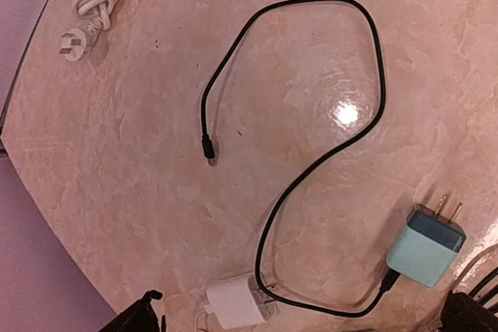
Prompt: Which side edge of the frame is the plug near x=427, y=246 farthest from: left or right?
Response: Left

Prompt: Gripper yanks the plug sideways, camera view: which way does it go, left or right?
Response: Left

